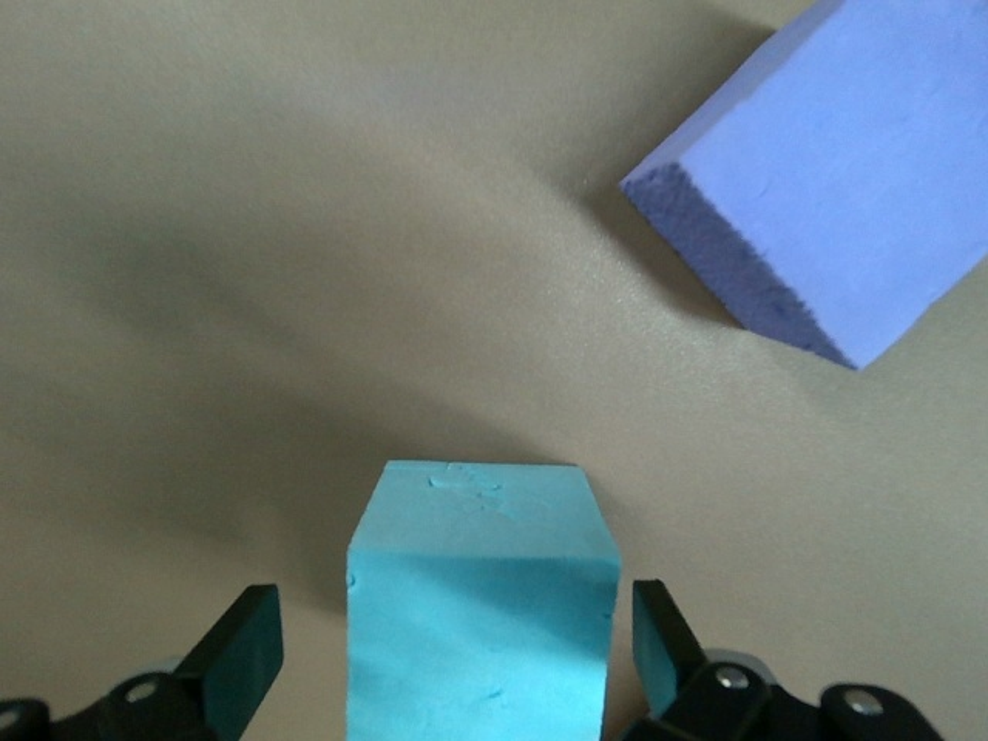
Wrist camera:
**Question:** What distance is the teal-blue block @ (485,564) from the camera at?
(A) 115.4 cm (B) 13.1 cm (C) 27.0 cm (D) 55.9 cm
**Answer:** (B) 13.1 cm

**Question:** What distance is the purple block @ (822,192) from the camera at?
(A) 11.9 cm (B) 19.9 cm
**Answer:** (A) 11.9 cm

**Question:** Figure out whether the purple block @ (822,192) lies left or right of the hand.
(A) left (B) right
**Answer:** (B) right

**Question:** Which way, and how far, should the hand shift sideways to be centered on the teal-blue block @ (485,564)?
**Answer:** right: 0.8 cm

**Question:** Is it an upward or downward move in the gripper's image to point at the teal-blue block @ (485,564)?
(A) down (B) up
**Answer:** (B) up

